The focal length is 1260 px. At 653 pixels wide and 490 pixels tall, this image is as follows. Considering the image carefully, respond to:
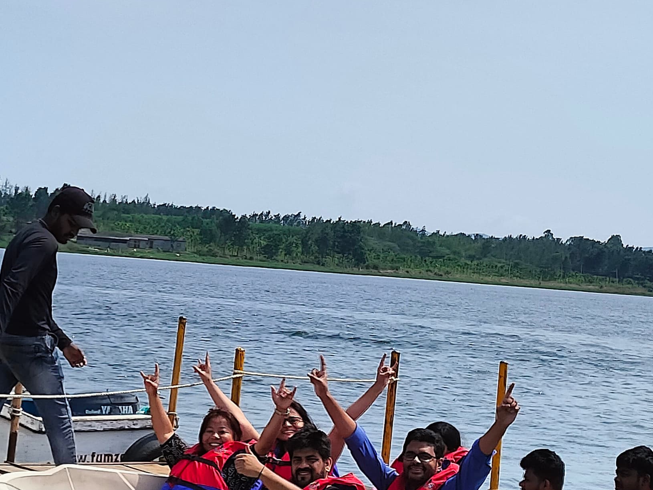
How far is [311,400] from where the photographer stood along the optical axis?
2350cm

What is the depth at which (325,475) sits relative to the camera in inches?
279

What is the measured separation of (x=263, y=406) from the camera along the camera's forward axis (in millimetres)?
20958

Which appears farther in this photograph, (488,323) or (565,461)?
(488,323)

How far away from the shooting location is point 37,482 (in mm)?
7044

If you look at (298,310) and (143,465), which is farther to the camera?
(298,310)

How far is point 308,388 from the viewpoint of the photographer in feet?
84.4

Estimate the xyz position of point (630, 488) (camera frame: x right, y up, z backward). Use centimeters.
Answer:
(192, -154, -804)

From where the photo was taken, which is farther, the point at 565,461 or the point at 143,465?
the point at 565,461

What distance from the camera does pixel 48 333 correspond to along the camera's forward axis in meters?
8.25

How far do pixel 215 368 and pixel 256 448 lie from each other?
2043cm

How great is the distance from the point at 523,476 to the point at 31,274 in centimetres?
336

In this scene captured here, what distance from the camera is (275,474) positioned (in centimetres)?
691

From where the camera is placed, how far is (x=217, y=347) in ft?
109

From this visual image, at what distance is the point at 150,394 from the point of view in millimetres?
8164

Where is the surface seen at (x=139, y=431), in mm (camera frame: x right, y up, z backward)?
(-1576, -1572, -10564)

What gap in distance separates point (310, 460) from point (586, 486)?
10613 millimetres

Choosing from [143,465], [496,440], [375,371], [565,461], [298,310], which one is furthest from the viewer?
[298,310]

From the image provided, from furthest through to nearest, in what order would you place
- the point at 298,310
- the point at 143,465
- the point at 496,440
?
1. the point at 298,310
2. the point at 143,465
3. the point at 496,440

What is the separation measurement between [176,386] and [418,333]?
39720 mm

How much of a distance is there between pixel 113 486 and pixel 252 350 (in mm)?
25578

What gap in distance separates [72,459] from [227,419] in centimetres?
165

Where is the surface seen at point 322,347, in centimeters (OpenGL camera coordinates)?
(-12, -301, -3705)
